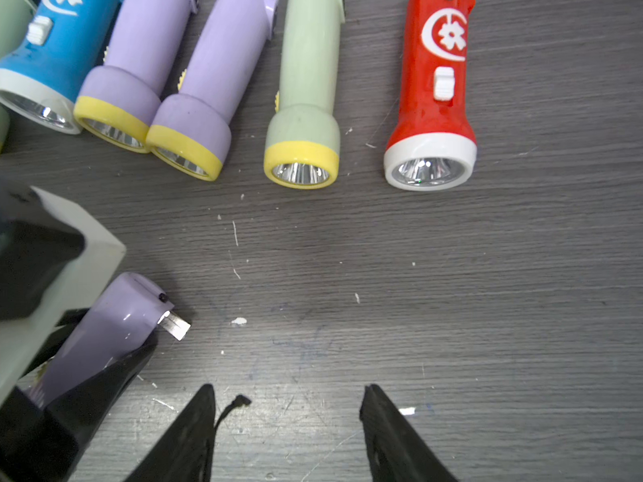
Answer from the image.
Prompt: Less than 30 centimetres between the lens and point <111, 309>? (Y/N)
Response: Y

Prompt: Pick the nearer of point <324, 123> and point <0, 384>.
Response: point <0, 384>

Prompt: Tell me how far into the scene point <68, 241> sits, measured from the camera. Give it in centimetres.
Response: 7.4

Prompt: what is distance of point <256, 348> to the camera
Give it in centimetres.
Response: 17.8

Prompt: If you stretched a string from point <563, 329> straight to point <68, 241>, how long would it be (centimetres)?
Response: 25.3

